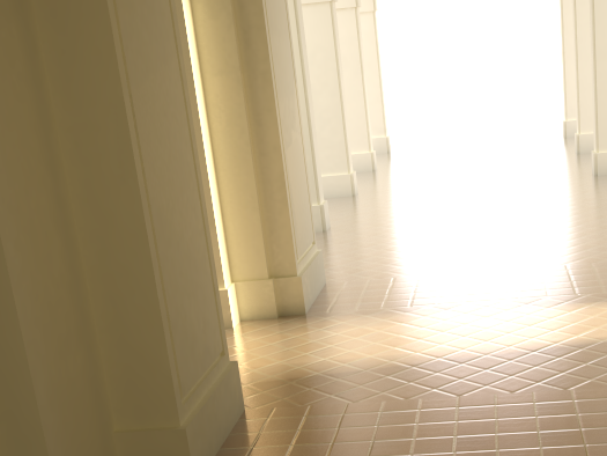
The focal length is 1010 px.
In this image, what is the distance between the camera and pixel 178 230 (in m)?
7.20

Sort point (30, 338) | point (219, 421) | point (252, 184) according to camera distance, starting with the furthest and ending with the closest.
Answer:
point (252, 184) → point (219, 421) → point (30, 338)

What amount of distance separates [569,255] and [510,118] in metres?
22.6

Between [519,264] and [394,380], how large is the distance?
438cm

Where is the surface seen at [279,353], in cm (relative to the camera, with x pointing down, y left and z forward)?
(120, 24, 974)

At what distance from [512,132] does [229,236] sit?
65.3 ft

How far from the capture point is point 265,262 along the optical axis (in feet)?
36.3

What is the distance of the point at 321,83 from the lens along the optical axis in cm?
1979

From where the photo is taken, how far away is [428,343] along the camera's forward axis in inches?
373

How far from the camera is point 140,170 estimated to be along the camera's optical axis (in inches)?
259

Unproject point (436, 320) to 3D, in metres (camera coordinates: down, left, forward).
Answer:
(0.93, -1.35, 10.27)

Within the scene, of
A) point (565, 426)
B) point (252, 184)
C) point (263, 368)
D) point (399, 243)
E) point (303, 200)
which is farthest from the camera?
point (399, 243)

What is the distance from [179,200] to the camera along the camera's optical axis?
730 cm

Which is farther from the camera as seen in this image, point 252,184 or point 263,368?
point 252,184

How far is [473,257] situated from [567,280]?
198 centimetres

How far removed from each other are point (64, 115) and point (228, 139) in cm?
443

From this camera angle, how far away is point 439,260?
43.0 ft

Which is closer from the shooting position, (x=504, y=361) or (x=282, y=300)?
(x=504, y=361)

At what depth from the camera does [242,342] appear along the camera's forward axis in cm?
1032

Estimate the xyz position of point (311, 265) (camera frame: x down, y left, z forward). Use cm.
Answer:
(43, -10, 1174)

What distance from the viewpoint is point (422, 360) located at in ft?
29.4

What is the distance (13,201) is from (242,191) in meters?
5.21
